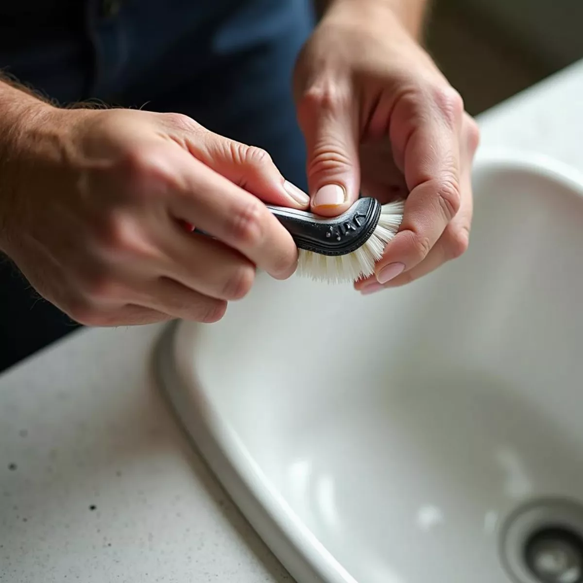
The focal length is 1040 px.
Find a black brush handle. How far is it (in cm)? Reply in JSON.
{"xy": [331, 227], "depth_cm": 51.3}
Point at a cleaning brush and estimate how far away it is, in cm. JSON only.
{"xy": [339, 239], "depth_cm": 51.2}
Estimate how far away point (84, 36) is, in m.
0.721
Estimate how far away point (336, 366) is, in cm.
68.9
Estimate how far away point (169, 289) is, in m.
0.521
